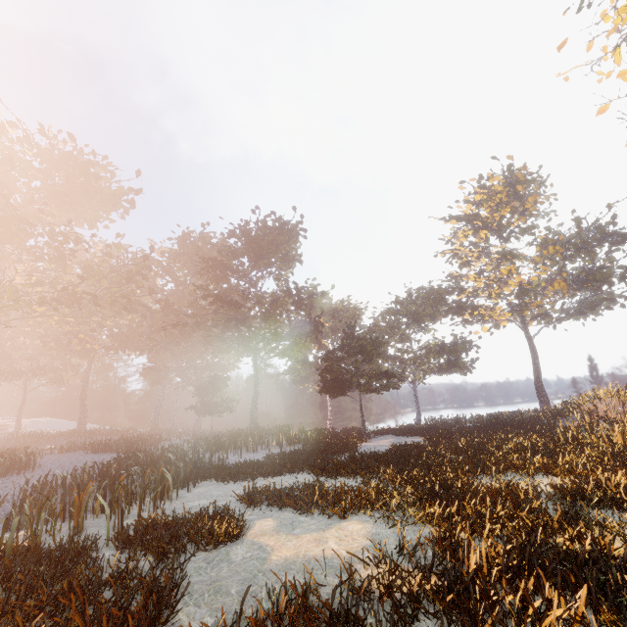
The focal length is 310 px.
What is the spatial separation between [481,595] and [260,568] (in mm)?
3466

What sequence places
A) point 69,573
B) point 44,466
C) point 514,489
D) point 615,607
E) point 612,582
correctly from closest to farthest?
point 615,607, point 612,582, point 69,573, point 514,489, point 44,466

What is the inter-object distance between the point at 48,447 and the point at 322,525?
40.0m

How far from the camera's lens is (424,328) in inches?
1708

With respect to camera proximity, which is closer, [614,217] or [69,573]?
[69,573]

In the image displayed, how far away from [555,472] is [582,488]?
295 cm

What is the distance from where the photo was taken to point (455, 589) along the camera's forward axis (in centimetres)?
377

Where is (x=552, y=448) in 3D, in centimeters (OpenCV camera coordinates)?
(972, 549, 1277)

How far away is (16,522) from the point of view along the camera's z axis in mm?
6148

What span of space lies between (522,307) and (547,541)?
3953 centimetres

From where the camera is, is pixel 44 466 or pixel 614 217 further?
pixel 614 217

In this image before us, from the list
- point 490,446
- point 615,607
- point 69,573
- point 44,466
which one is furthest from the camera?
point 44,466

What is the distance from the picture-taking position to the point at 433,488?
28.3 ft

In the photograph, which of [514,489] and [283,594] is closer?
[283,594]

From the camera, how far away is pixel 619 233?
35.9m

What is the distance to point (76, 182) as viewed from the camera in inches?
1439

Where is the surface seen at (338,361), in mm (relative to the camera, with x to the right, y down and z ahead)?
(2057, 3912, 25812)

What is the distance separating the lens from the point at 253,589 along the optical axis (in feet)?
15.6

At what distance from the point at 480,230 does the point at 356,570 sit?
147 feet

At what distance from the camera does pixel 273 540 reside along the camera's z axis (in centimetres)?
647

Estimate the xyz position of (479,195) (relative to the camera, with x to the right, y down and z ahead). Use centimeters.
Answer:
(2155, -1532, 4069)

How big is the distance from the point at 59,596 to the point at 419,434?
22.8m

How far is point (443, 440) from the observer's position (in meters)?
18.8
